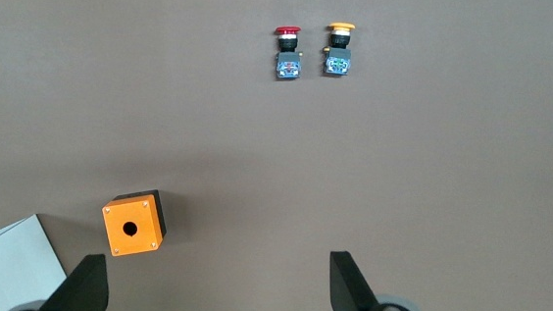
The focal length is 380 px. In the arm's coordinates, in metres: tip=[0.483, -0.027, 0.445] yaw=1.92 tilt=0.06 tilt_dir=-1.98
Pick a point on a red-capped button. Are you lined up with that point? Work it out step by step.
Red-capped button: pixel (287, 54)
Going straight down, the gripper lands at: (245, 136)
Error right in the picture ≈ 0.065 m
Error up in the picture ≈ 0.128 m
Picture right, in the arm's axes = (cos(yaw), sin(yaw)) = (cos(1.92), sin(1.92)) = (-0.342, 0.940)
Picture up, in the arm's axes = (-sin(yaw), cos(yaw)) = (-0.940, -0.342)
Move = error right · picture right + error up · picture up = 0.065 · (-0.342, 0.940) + 0.128 · (-0.940, -0.342) = (-0.143, 0.017) m
New position = tip + move = (0.483, -0.027) + (-0.143, 0.017) = (0.340, -0.010) m
Length of the move = √((-0.143)² + 0.017²) = 0.144 m
Lined up (within 0.02 m)? 0.144 ≥ 0.02, so no
